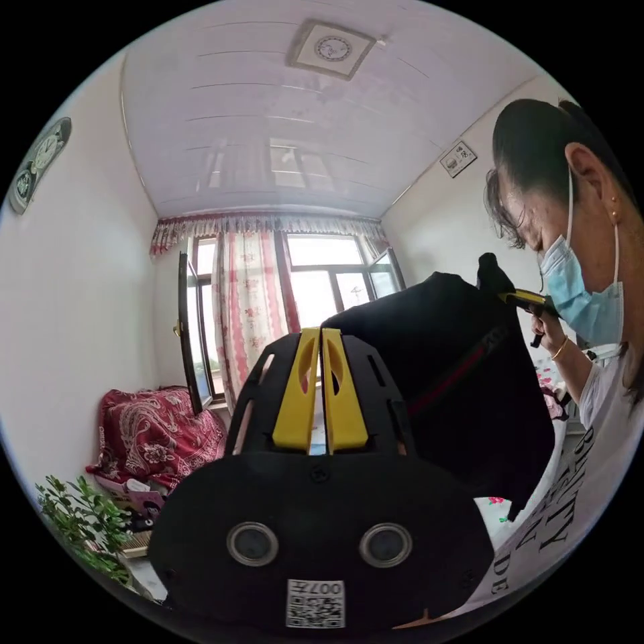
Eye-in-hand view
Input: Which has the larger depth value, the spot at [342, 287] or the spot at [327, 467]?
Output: the spot at [342, 287]
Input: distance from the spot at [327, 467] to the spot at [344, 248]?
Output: approx. 312 centimeters
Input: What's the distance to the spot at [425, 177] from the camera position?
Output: approx. 194 centimeters
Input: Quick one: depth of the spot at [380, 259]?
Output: approx. 271 centimeters
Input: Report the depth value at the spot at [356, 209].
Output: approx. 263 centimeters
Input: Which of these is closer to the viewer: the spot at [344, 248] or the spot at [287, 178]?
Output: the spot at [287, 178]
